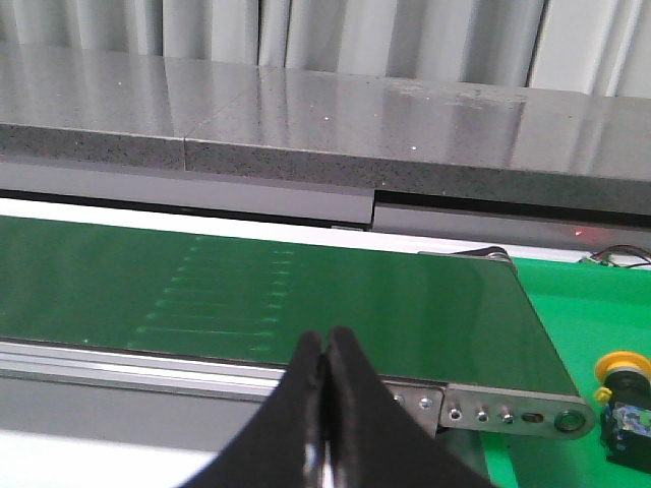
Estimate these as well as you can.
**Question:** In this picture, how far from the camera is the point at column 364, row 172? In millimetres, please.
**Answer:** around 562 millimetres

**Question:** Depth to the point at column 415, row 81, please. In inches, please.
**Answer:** around 42 inches

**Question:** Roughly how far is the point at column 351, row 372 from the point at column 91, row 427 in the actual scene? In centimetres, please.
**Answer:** around 29 centimetres

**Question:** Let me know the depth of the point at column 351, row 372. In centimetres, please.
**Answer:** around 9 centimetres

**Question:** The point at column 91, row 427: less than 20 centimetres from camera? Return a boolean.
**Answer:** false

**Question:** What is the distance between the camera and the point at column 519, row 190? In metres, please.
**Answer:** around 0.56 metres

